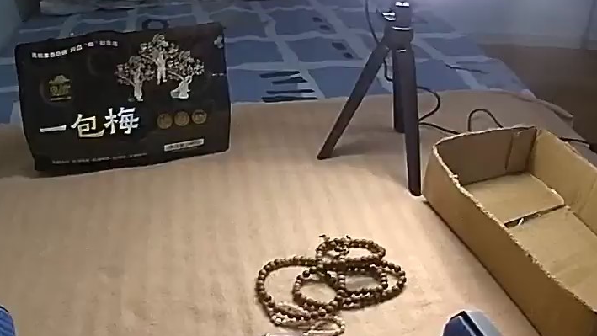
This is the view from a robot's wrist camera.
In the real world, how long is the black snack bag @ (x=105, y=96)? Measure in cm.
Approx. 23.4 cm.
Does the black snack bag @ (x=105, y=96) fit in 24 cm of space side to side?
Yes.
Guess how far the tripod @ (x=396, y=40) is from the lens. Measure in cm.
Approx. 51.2 cm.
